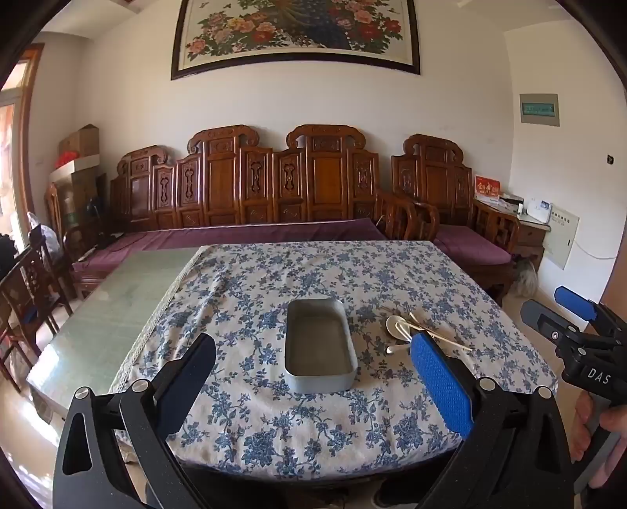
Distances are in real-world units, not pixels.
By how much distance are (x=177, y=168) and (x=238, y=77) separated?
786 mm

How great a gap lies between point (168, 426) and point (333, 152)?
1629 millimetres

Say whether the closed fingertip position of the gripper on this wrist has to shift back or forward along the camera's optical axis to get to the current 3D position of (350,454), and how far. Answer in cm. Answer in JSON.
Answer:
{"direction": "forward", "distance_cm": 14.3}

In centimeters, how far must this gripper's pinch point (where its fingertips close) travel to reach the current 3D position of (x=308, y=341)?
38.3

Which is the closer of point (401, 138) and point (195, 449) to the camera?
point (195, 449)

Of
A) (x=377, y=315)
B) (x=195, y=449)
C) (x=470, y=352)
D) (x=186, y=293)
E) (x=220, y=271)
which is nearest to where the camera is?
(x=195, y=449)

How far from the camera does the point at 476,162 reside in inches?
59.98

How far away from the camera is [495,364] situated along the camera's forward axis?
38.9 cm

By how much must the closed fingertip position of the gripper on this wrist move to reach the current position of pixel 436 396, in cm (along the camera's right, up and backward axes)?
(5.4, -2.2, 4.7)

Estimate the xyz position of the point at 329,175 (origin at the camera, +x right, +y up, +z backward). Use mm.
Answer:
(110, 600, -1503)

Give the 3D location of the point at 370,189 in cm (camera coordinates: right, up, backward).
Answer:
(38.5, 52.1, -153.8)

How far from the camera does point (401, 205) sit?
1.127 meters

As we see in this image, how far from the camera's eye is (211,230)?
57.22 inches

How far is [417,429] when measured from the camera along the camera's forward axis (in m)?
0.299

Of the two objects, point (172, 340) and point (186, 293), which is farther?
point (186, 293)

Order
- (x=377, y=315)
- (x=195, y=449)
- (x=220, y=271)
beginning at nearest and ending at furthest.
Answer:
(x=195, y=449)
(x=377, y=315)
(x=220, y=271)

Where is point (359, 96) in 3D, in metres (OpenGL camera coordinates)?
(0.316, 1.166, -1.332)

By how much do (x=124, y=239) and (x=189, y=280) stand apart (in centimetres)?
119.3

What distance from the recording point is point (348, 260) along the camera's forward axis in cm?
82.9

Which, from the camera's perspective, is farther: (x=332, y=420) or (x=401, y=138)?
(x=401, y=138)

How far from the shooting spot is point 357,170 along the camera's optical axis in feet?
4.922

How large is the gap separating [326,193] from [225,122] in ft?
2.867

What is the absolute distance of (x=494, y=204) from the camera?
57.85 inches

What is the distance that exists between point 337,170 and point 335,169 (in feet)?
0.069

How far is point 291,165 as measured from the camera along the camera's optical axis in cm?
148.0

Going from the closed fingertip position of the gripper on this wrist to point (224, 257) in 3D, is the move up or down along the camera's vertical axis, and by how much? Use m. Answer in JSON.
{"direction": "up", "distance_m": 0.069}

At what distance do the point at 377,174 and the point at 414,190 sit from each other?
0.971 feet
